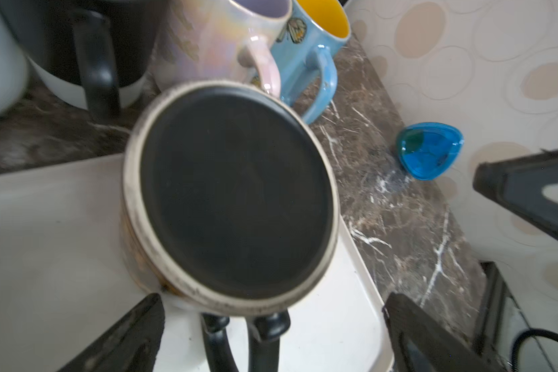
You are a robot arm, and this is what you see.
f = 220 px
<question>If you cut the photo in half but wanted to keep the part of the white tray at (46,285), which half would you keep, right or left?</question>
<answer>left</answer>
<question>If the robot turns its camera a little to the right, does the white tray at (46,285) move toward the middle of the view?</question>
<answer>no</answer>
<question>A curtain drawn across the picture starting from the right side would cover which first, the handle at (90,25) or the blue mug at (315,33)?</question>
<answer>the blue mug</answer>
<question>Which would a tape measure from the camera show a smaller reading for, the handle at (90,25) or the blue mug at (315,33)?</question>
<answer>the handle</answer>
<question>Compared with the blue mug at (315,33), does the handle at (90,25) need the focus ring turned more toward infinity?</question>
<answer>no</answer>
<question>If the blue mug at (315,33) rolls and bumps the handle at (90,25), does the handle at (90,25) get pushed left or right as the camera sees it?</question>
<answer>left</answer>
